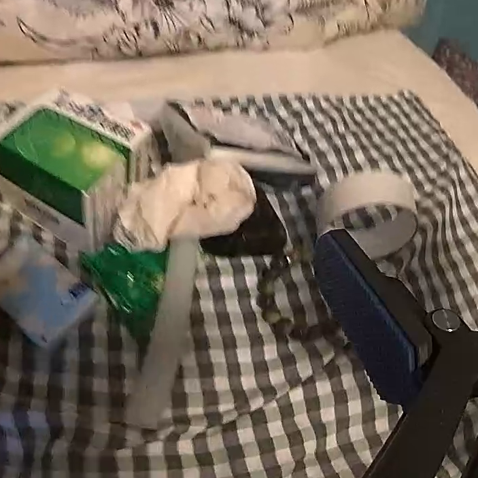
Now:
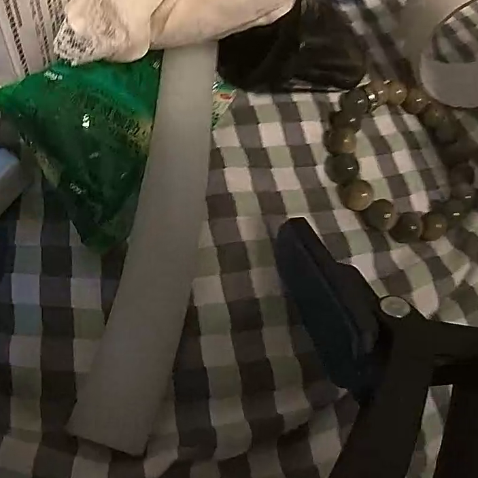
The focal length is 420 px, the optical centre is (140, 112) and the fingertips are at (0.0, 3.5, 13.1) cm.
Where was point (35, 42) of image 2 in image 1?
[102, 229]
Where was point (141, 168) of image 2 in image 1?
[158, 300]
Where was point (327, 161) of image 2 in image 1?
[257, 296]
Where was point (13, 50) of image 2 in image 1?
[91, 236]
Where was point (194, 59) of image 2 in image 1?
[187, 246]
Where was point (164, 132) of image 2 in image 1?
[170, 283]
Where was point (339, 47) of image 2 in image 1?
[270, 235]
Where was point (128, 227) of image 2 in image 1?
[151, 328]
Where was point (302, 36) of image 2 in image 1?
[244, 234]
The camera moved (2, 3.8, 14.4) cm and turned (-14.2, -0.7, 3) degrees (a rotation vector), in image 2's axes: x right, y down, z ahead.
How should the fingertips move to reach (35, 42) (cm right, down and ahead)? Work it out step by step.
Same point in image 1: (102, 229)
Lens distortion: too large to triangulate
Estimated depth ≈ 15.5 cm
Right of the camera = (x − centre x) × depth / focal length = (35 − 140) × 15.5 / 420 = -3.9 cm
Down from the camera = (y − centre y) × depth / focal length = (42 − 112) × 15.5 / 420 = -2.6 cm
From the fingertips = (right, down, depth) − fingertips = (-3.9, -2.6, 15.5) − (0.0, 3.5, 13.1) = (-3.9, -6.1, 2.4) cm
Between the fingers? no
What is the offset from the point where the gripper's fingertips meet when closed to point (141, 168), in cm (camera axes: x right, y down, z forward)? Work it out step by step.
Same point in image 1: (158, 300)
Lens distortion: too large to triangulate
Estimated depth ≈ 13.6 cm
Right of the camera = (x − centre x) × depth / focal length = (141 − 140) × 13.6 / 420 = 0.0 cm
Down from the camera = (y − centre y) × depth / focal length = (168 − 112) × 13.6 / 420 = 1.8 cm
From the fingertips = (right, down, depth) − fingertips = (0.0, 1.8, 13.6) − (0.0, 3.5, 13.1) = (0.0, -1.7, 0.5) cm
Between the fingers? maybe
